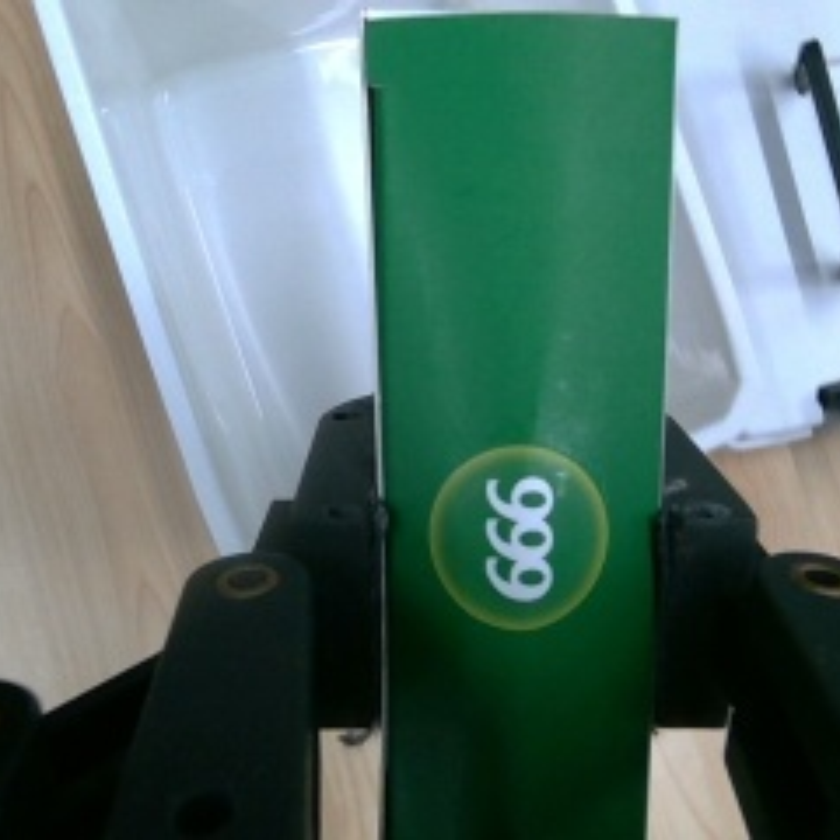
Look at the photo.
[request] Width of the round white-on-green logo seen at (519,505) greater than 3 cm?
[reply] no
